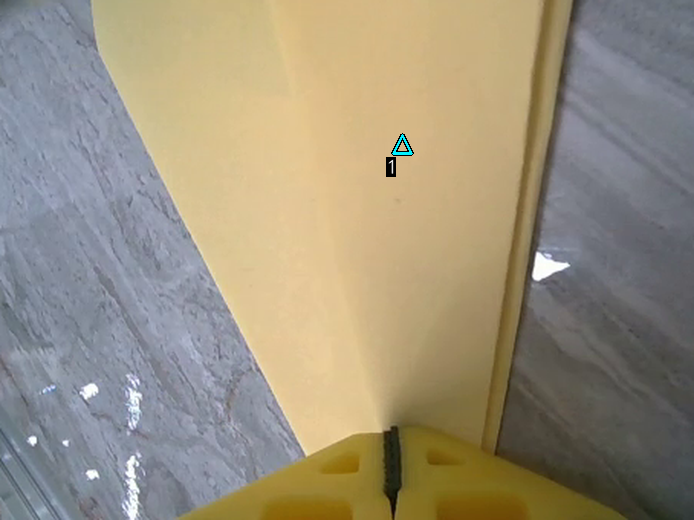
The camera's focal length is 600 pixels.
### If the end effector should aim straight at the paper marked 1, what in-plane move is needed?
Right 0.0 inches / up 1.9 inches

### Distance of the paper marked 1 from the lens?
About 3.1 inches

